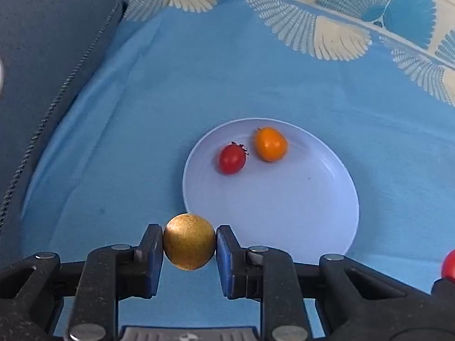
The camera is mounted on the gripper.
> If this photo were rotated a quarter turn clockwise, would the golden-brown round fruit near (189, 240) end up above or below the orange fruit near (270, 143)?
Above.
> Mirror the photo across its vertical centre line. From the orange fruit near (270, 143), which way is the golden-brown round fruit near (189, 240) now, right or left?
Right.
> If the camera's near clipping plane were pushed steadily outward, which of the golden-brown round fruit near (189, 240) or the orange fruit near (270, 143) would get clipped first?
The golden-brown round fruit.
